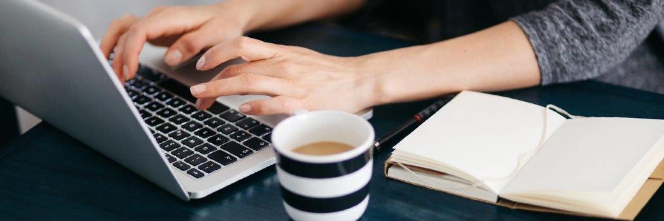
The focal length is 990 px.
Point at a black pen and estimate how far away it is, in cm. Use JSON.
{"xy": [412, 121], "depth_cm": 99.6}
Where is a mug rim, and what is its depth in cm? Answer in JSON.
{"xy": [326, 156], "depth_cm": 79.5}
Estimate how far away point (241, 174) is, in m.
0.912
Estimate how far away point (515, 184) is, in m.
0.872
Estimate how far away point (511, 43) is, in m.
1.077
